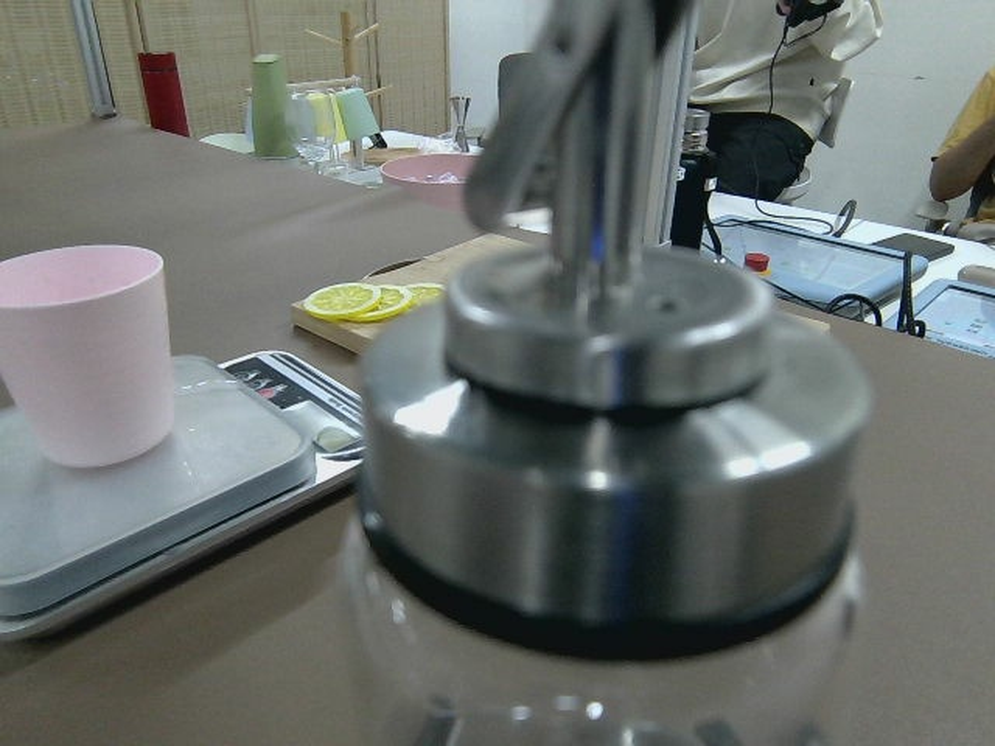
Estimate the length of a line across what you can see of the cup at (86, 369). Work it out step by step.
Real size ≈ 10.2 cm
Endpoints: (86, 246), (86, 467)
Size in the image = 467 - 246 = 221 px
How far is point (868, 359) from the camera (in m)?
0.51
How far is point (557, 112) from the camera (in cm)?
19.7
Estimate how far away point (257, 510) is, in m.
0.33
